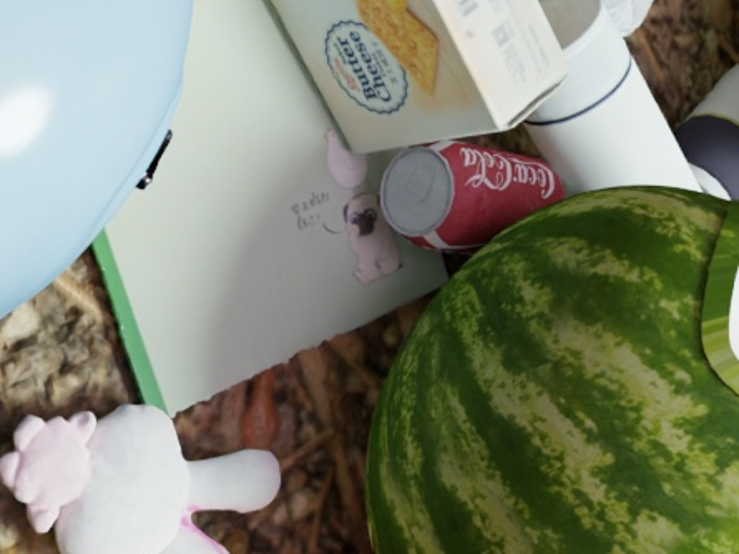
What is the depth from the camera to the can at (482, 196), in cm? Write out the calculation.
Opposite edges: (377, 194), (565, 194)
Actual span across the line of sight ≈ 9.3 cm
Span in pixels = 565 − 377 = 188 px
Focal length ≈ 1520 px
Depth = focal length × actual span / span in pixels = 1520 × 9.3 / 188 = 75.2 cm
